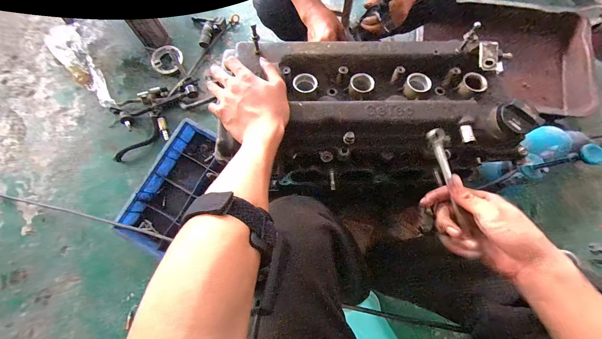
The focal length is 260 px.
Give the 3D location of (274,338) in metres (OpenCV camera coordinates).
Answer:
(-0.033, 0.207, 0.318)

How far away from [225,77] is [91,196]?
0.901m

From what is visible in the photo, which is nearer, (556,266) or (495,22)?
(556,266)

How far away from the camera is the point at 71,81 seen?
106.3 centimetres

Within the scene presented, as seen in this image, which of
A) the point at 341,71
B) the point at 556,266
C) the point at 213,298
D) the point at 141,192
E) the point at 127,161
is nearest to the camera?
the point at 213,298

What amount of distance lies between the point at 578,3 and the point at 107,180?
75.68 inches

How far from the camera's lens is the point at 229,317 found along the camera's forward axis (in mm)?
148

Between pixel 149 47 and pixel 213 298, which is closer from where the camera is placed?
pixel 213 298

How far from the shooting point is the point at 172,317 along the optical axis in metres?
0.129

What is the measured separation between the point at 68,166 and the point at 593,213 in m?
1.961

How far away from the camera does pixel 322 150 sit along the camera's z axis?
414mm

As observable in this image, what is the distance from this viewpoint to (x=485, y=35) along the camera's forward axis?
101.2 centimetres

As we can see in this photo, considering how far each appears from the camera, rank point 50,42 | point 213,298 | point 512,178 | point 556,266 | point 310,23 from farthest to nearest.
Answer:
point 50,42 > point 512,178 > point 310,23 > point 556,266 > point 213,298

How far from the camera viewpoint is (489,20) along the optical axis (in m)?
0.993

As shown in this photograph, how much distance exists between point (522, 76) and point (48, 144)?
1863mm

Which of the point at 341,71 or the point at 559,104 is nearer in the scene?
the point at 341,71

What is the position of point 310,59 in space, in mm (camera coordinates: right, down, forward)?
(15, -168, 396)

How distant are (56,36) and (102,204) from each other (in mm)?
755

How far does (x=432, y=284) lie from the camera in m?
0.473

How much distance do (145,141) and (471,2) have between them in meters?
1.340

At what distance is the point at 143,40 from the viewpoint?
1.004 m

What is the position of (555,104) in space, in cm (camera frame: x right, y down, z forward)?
(99.6, -25.3, 101.5)

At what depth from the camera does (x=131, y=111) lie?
979 millimetres
